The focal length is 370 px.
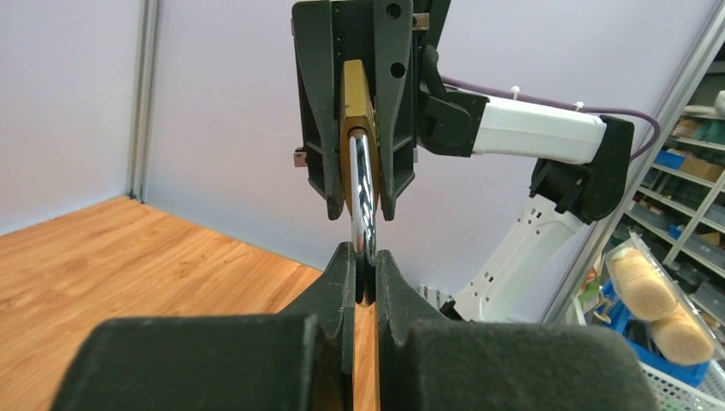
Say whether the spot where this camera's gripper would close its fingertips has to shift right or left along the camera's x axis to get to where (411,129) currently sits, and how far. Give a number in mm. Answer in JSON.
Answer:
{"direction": "right", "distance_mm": 26}

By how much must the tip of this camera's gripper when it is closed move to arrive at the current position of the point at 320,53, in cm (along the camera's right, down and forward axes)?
(-2.5, -9.9, 4.1)

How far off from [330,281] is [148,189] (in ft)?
3.182

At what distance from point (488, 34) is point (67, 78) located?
2.489 feet

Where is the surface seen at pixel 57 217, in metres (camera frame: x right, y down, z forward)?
(-0.599, 0.015, 0.702)

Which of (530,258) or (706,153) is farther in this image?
(706,153)

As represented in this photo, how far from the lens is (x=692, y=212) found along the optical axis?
416.4 cm

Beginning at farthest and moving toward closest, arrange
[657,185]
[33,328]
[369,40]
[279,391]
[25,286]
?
[657,185]
[25,286]
[33,328]
[369,40]
[279,391]

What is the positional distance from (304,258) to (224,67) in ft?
1.517

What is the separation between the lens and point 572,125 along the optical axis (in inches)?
15.37

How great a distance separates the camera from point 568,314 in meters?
0.802

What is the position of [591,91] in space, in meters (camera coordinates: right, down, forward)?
(0.405, -0.215, 0.666)

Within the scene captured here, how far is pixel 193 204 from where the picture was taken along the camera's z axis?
2.954ft

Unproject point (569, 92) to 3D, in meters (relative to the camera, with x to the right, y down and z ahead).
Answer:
(0.369, -0.214, 0.673)

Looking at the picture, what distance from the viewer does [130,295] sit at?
56.8cm

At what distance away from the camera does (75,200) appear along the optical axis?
0.743 meters

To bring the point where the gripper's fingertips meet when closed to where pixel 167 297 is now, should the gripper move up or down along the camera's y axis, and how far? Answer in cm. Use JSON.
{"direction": "down", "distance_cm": 12.3}

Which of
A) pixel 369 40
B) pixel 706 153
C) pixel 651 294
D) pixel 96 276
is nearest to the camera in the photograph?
pixel 369 40

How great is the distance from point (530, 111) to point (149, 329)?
1.285 ft

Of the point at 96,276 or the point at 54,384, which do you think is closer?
the point at 54,384

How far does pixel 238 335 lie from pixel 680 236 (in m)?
5.518

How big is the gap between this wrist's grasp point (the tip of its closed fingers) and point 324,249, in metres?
0.764

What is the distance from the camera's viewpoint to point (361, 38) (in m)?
0.202

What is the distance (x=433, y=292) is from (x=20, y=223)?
813 millimetres

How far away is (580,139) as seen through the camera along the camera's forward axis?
40.2 cm

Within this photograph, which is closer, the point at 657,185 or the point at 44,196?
the point at 44,196

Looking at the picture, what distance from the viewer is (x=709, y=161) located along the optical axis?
4.139 metres
